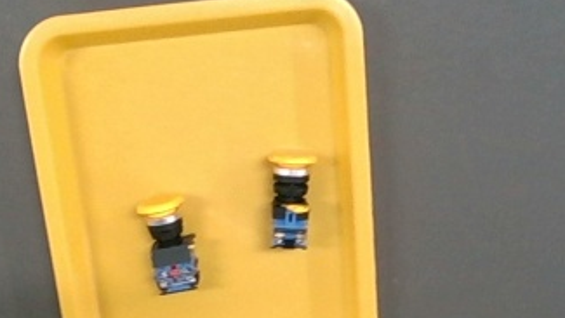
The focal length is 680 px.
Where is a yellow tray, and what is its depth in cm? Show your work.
Pixel: (157, 99)
Edge pixels: (45, 216), (369, 186)
Size in the image = √((369 - 45)² + (216 - 186)²) = 325 px
Real size ≈ 26.4 cm
Depth = focal length · real size / size in the image = 680 · 26.4 / 325 = 55.2 cm
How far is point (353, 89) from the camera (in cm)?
52.1
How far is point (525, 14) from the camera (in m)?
0.529
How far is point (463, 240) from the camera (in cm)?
57.8
